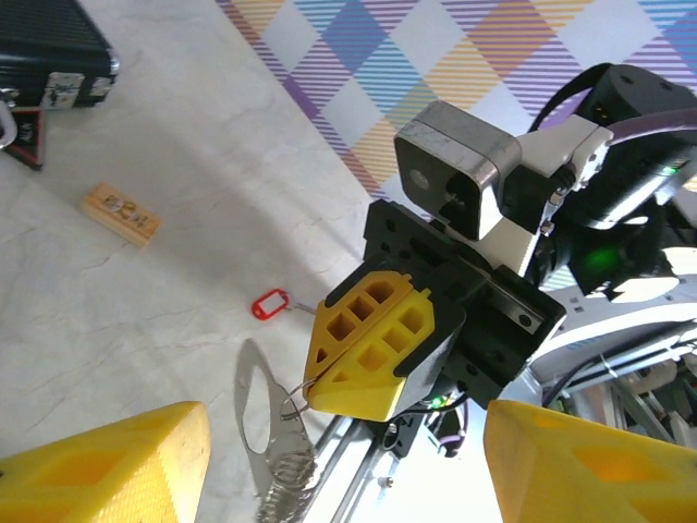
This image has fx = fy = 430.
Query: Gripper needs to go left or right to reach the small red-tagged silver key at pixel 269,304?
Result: Left
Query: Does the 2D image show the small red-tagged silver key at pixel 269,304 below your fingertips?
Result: No
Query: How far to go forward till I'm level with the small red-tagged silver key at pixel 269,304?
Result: 304 mm
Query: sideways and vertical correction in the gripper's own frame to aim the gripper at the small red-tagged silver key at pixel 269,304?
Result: Left 74 mm, down 156 mm
